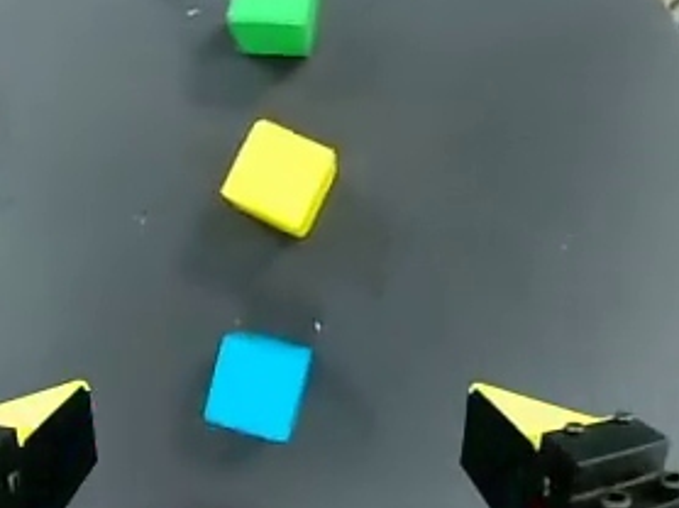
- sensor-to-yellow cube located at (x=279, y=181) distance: 7 in.
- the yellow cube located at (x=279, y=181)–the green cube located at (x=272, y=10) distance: 3 in.
